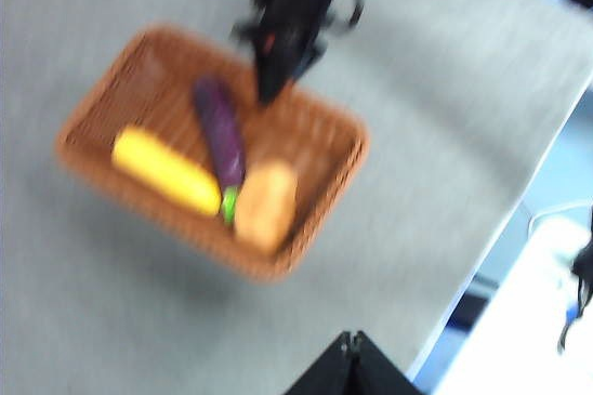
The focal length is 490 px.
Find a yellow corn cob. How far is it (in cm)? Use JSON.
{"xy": [141, 155], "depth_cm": 52.7}
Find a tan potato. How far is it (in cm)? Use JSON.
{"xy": [265, 203], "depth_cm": 51.5}
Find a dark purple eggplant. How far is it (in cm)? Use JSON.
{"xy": [215, 109], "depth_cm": 56.9}
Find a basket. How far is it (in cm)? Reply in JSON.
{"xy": [145, 90], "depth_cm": 57.3}
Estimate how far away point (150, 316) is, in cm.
50.5
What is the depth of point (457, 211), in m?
0.597
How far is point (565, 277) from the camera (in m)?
0.567
